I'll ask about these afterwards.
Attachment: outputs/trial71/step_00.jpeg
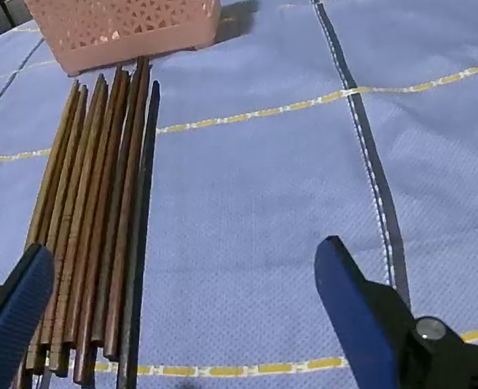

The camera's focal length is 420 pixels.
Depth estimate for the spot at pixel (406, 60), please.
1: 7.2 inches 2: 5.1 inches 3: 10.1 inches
3
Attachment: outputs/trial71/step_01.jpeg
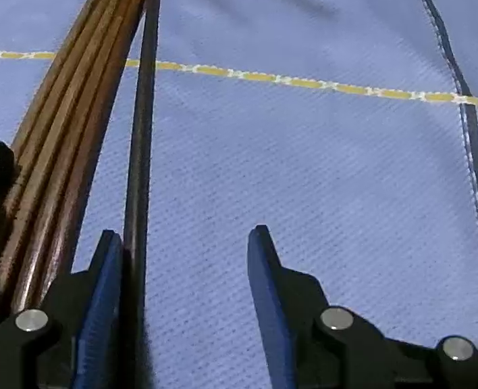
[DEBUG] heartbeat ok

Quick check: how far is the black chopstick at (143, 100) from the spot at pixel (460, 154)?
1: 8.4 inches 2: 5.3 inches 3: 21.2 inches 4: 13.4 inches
2
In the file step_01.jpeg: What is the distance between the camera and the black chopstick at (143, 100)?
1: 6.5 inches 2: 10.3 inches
1
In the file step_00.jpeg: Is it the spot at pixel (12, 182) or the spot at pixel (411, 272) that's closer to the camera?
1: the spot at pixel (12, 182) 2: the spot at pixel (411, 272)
2
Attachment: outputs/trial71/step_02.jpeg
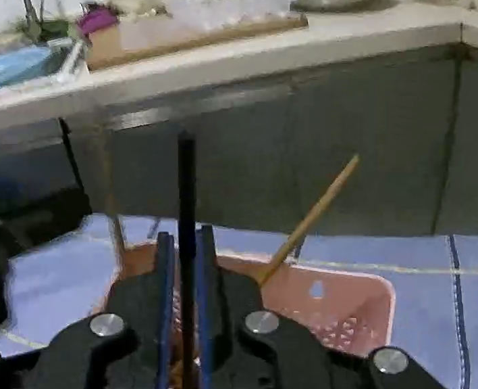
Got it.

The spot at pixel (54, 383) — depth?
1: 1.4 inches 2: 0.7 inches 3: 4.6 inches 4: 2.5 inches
4
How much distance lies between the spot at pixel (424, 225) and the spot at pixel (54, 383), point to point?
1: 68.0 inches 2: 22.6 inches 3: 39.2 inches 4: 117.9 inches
3
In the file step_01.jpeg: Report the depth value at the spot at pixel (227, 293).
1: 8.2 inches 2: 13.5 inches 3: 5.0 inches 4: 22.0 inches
3
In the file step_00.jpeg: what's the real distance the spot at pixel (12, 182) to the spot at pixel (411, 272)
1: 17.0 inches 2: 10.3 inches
2
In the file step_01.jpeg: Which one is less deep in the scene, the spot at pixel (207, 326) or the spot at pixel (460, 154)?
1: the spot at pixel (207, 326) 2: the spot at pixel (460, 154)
1
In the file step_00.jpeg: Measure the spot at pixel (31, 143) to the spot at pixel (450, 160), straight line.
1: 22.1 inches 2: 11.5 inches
2
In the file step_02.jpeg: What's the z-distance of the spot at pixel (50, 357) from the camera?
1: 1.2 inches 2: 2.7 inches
2
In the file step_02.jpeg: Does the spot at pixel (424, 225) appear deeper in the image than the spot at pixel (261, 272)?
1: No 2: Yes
2
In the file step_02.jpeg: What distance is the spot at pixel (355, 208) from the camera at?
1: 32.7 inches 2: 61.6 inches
1
